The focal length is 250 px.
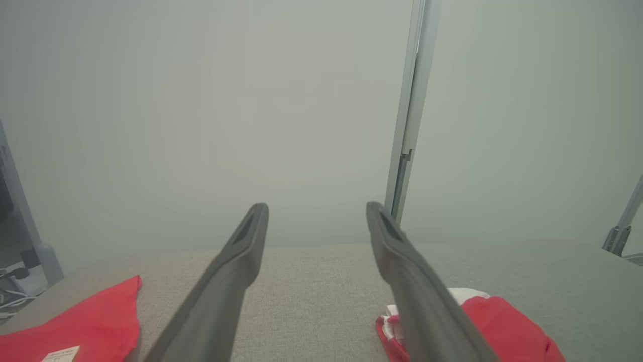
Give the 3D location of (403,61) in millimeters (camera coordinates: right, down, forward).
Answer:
(212, -341, 641)

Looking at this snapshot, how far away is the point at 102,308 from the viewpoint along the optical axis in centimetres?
28.3

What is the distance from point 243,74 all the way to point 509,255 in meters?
0.697

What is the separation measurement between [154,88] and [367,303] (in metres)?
0.646

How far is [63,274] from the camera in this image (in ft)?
2.236

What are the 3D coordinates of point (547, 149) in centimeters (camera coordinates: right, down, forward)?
(74.8, -14.2, 79.3)

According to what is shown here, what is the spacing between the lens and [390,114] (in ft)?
2.245

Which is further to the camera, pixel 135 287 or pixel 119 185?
pixel 119 185

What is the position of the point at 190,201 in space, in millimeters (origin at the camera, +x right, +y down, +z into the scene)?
(-361, 26, 671)

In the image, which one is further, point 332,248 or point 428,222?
point 428,222

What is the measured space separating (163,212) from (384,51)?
2.381 ft

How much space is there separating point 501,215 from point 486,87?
452 mm

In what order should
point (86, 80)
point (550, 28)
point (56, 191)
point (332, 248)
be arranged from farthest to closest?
1. point (550, 28)
2. point (56, 191)
3. point (86, 80)
4. point (332, 248)

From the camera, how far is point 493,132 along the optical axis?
749 millimetres

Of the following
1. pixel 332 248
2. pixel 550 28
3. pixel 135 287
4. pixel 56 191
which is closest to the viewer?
pixel 135 287

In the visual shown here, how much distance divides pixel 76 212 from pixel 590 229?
1773 millimetres

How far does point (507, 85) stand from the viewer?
27.66 inches

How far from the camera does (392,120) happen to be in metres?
0.692

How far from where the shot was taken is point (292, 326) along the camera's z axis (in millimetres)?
289

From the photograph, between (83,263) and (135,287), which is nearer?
(135,287)

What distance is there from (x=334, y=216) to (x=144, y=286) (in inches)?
20.22

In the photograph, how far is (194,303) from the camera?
0.062 metres

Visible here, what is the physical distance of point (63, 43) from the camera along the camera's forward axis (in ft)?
1.640
